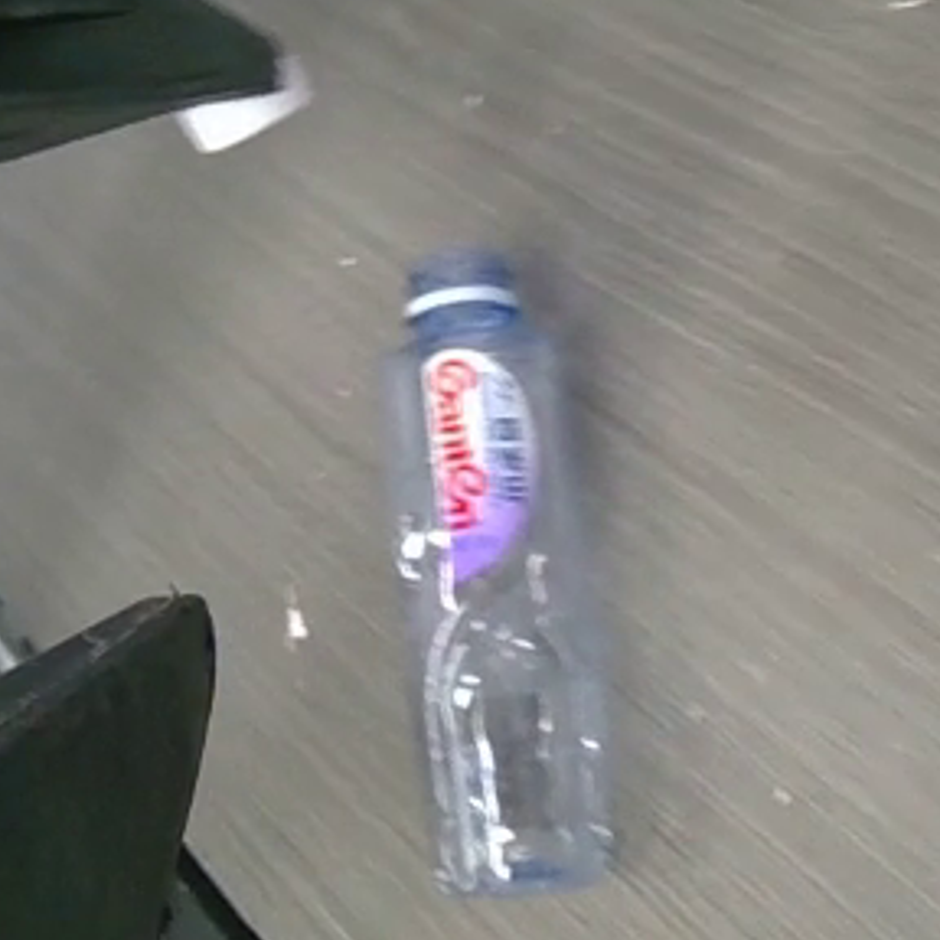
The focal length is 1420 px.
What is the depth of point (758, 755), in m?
0.383
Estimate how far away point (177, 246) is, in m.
0.547
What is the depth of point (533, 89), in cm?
44.6
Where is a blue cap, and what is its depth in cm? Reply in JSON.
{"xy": [458, 279], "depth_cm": 40.8}
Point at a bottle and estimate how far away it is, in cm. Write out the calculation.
Pixel: (487, 484)
Endpoints: (455, 252), (533, 890)
Span in the image = sqrt((533 - 455)^2 + (890 - 252)^2) = 643 px
Actual span: about 18.1 cm
Depth = focal length * actual span / span in the image = 1420 * 18.1 / 643 = 40.0 cm
